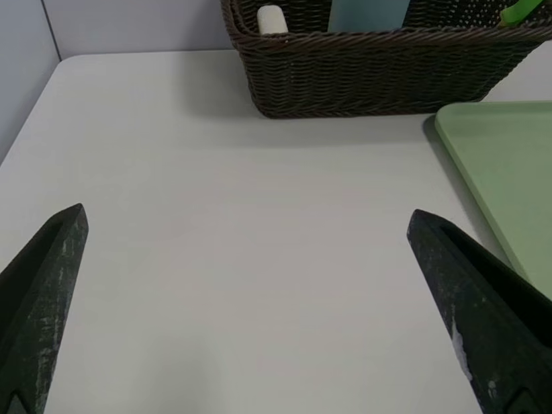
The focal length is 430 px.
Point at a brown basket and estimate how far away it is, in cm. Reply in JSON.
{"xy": [322, 74], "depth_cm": 39.4}
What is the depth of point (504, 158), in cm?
38.7
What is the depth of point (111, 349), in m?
0.281
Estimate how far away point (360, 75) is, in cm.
39.9
